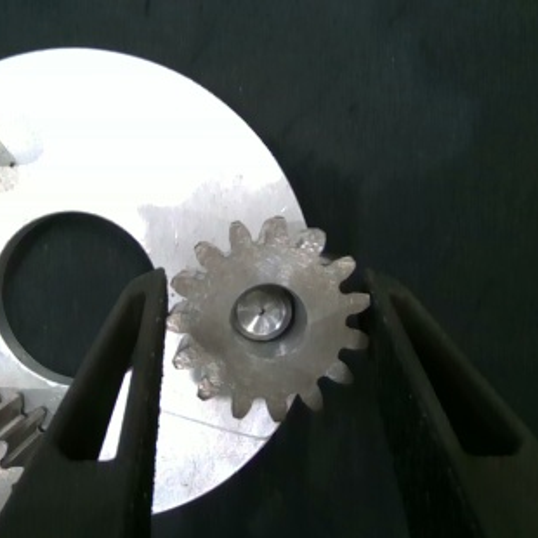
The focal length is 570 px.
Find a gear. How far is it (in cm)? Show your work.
Position in the image: (262, 311)
Edges: (265, 401), (273, 217)
Size in the image = sqrt((273 - 265)^2 + (401 - 217)^2) = 184 px
Actual size ≈ 3.7 cm
Distance = focal length * actual size / size in the image = 570 * 3.7 / 184 = 11.5 cm
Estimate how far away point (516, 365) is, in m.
0.159
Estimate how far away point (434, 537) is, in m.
0.080
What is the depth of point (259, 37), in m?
0.152
